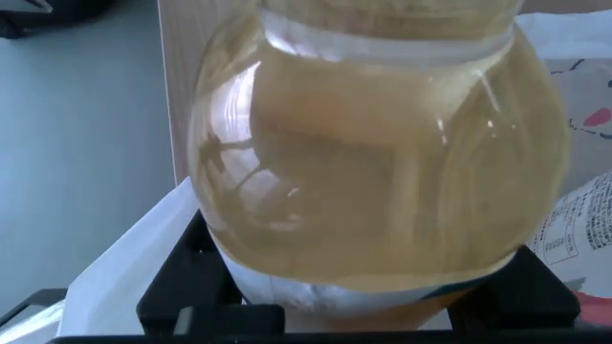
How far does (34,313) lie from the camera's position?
2.263ft

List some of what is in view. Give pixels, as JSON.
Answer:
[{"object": "bottle", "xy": [372, 143]}]

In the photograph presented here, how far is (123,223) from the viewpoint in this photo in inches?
35.74

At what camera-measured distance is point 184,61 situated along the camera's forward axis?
0.256 meters

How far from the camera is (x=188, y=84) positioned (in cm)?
24.7
